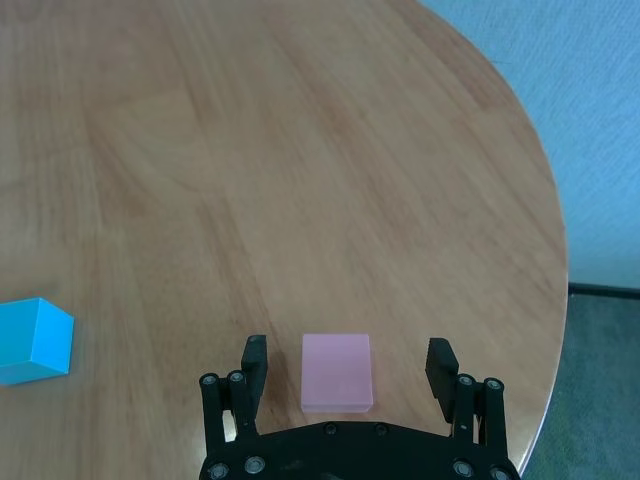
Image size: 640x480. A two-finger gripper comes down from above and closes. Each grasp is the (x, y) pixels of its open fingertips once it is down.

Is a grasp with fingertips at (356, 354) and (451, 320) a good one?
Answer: No

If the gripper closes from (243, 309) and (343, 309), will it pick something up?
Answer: No

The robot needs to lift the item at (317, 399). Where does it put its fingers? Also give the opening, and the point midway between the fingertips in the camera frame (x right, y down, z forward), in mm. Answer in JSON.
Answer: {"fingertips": [[280, 379], [388, 379]], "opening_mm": 52, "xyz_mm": [7, 65, 188]}

